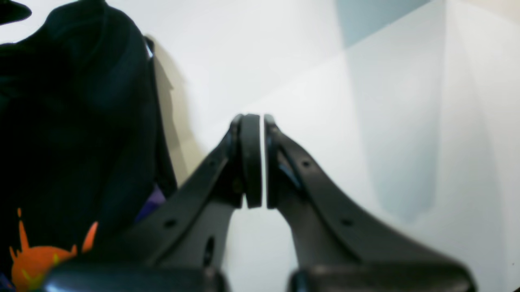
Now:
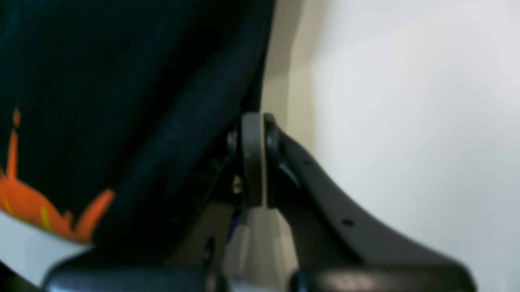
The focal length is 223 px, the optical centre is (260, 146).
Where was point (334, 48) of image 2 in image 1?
[185, 137]
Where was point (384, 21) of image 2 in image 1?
[209, 120]
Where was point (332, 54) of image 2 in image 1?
[185, 140]
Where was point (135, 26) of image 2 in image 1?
[52, 142]
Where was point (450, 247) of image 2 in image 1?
[261, 233]
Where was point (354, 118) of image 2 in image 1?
hidden
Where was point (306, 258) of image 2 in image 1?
on the gripper
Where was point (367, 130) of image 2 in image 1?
hidden
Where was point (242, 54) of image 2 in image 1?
[128, 150]
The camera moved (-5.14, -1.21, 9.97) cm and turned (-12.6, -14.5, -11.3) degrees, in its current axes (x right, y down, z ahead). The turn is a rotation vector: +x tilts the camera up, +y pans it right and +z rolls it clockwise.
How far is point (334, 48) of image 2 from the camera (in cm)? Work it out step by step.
Same point in image 1: (185, 137)
Lens distortion: small
Corrected for the turn = (185, 137) rotated by (12.6, 14.5, 11.3) degrees = (250, 79)
Shift in x = 250 - 334 = -84 px
Pixels from centre = 250 - 260 = -10 px
Depth = (focal length × move right - pixels from centre × move ahead) / shift = (223 × (-5.14) - (-10) × 9.97) / (-84) = (-1146.22 - (-99.7)) / (-84) = -1046.52 / (-84) = 12.5 cm
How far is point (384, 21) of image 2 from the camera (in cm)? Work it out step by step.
Same point in image 1: (209, 120)
Lens distortion: small
Corrected for the turn = (209, 120) rotated by (12.6, 14.5, 11.3) degrees = (276, 65)
Shift in x = 276 - 384 = -108 px
Pixels from centre = 276 - 260 = 16 px
Depth = (focal length × move right - pixels from centre × move ahead) / shift = (223 × (-5.14) - 16 × 9.97) / (-108) = (-1146.22 - 159.52) / (-108) = -1305.74 / (-108) = 12.1 cm
